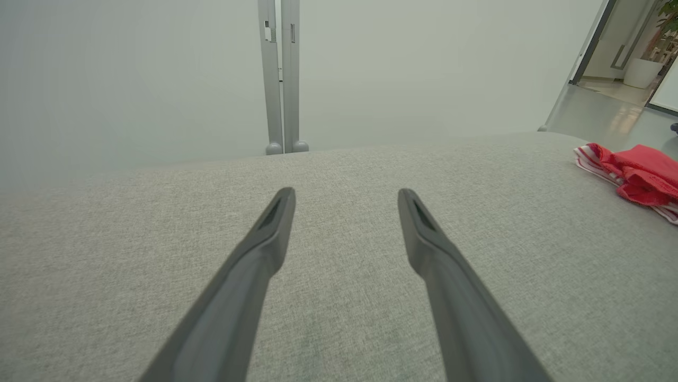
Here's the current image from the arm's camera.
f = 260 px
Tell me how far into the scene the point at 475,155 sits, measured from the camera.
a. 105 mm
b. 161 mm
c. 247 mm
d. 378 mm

d.

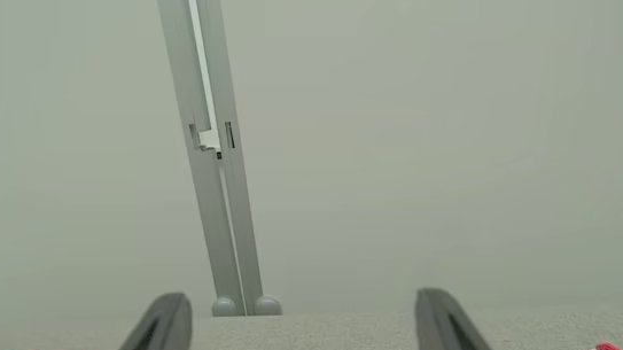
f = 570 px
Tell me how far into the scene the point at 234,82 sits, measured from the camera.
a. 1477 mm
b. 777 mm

b.

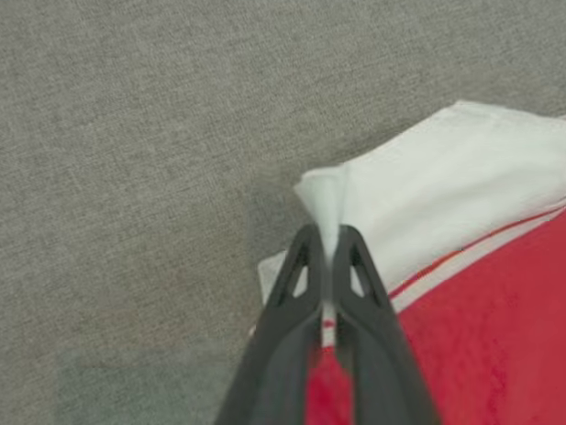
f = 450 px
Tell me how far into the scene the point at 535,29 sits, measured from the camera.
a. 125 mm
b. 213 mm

b.

